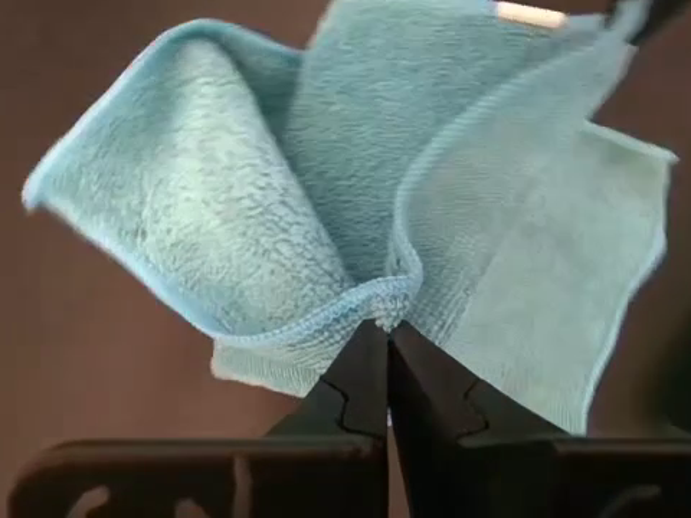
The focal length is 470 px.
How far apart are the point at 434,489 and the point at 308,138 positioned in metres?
0.13

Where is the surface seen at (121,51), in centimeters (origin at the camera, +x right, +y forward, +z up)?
(-9.1, 18.8, 8.4)

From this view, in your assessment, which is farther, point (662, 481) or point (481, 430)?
point (481, 430)

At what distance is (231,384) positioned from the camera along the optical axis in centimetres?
20.0

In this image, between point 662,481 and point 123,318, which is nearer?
point 662,481

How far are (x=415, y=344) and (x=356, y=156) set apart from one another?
0.10 meters

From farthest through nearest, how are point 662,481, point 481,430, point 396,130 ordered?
point 396,130 > point 481,430 > point 662,481

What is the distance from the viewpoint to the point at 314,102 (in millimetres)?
172

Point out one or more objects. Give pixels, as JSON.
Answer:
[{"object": "blue towel", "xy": [354, 216]}]

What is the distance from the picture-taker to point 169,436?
0.20 meters

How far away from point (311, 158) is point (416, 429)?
0.12m

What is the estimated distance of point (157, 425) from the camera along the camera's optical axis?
19.9 cm

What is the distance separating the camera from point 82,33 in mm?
186

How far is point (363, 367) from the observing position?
7.9 centimetres

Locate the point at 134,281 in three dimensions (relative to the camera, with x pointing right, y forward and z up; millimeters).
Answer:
(-89, 194, -9)

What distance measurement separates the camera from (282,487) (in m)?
0.04

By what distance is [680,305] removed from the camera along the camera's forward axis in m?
0.21

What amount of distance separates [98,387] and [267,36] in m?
0.16
